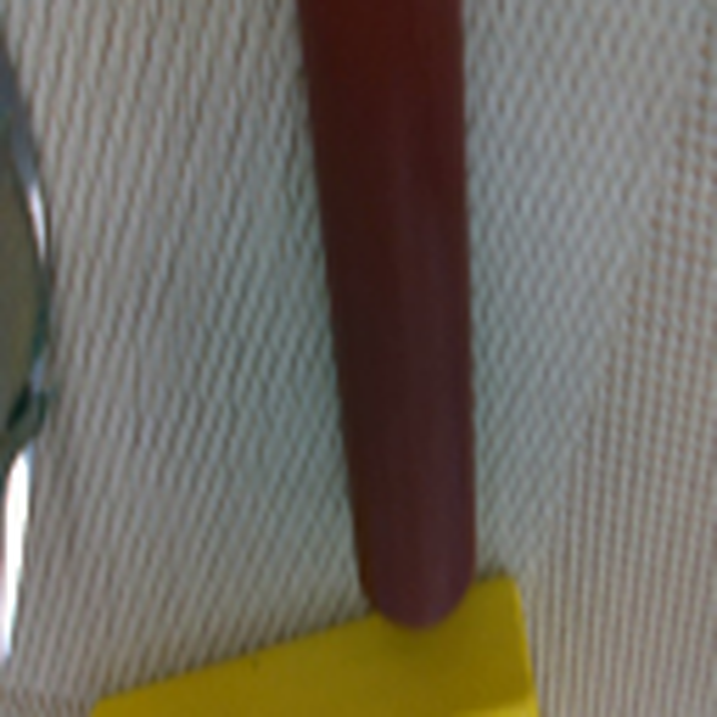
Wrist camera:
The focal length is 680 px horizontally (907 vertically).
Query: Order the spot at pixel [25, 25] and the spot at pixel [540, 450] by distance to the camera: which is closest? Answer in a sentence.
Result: Measured from the camera, the closer of the spot at pixel [25, 25] and the spot at pixel [540, 450] is the spot at pixel [25, 25].
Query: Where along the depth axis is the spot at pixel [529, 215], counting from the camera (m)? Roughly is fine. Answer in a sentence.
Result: The range from the camera to the spot at pixel [529, 215] is 0.10 m.
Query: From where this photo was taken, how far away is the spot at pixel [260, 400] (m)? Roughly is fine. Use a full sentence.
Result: The camera's distance to the spot at pixel [260, 400] comes out to 0.10 m.
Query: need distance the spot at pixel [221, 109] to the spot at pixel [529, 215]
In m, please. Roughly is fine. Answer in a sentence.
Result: As the crow flies, the spot at pixel [221, 109] to the spot at pixel [529, 215] is 0.04 m.
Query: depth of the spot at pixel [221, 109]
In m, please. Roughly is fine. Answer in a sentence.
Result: From the viewpoint of this photo, the spot at pixel [221, 109] is 0.09 m away.
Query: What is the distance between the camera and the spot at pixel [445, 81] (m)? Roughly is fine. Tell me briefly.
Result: The depth of the spot at pixel [445, 81] is 0.08 m.
